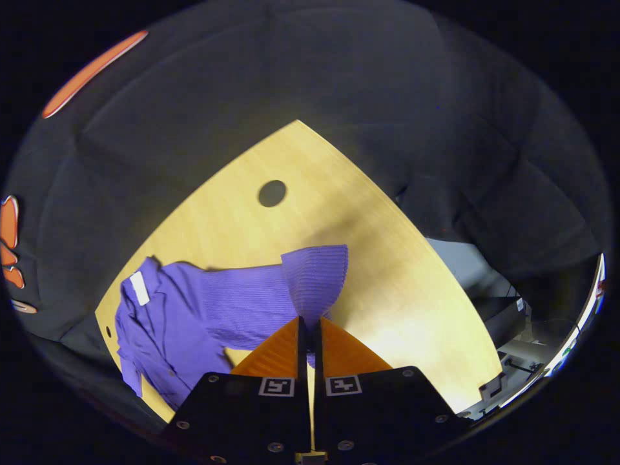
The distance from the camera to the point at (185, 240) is 371 mm.
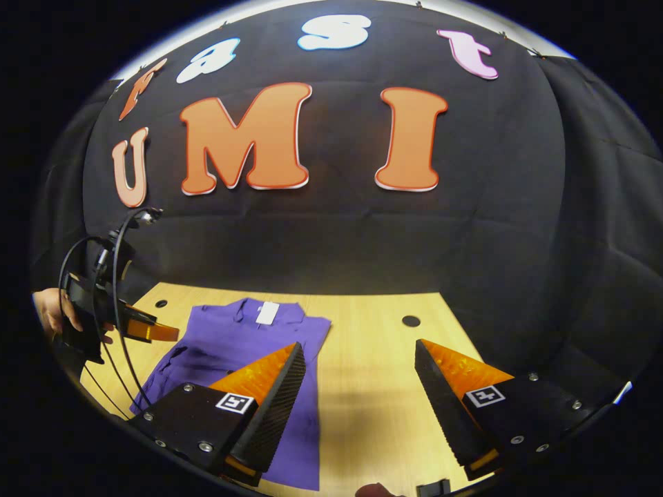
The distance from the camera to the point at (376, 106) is 405 mm.
